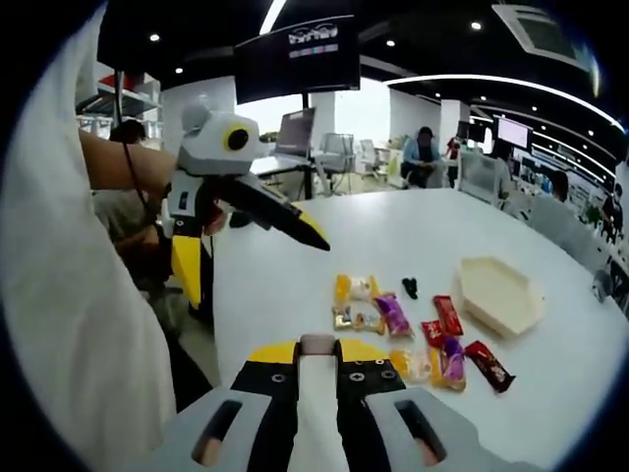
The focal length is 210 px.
With the sweets at (393, 317) set to zero depth, point (334, 249) sits at 183 mm.
Checking point (441, 182) against point (197, 107), the one with less depth is point (197, 107).
From the viewpoint, point (361, 122) is farther than point (302, 392) by approximately 3944 mm.
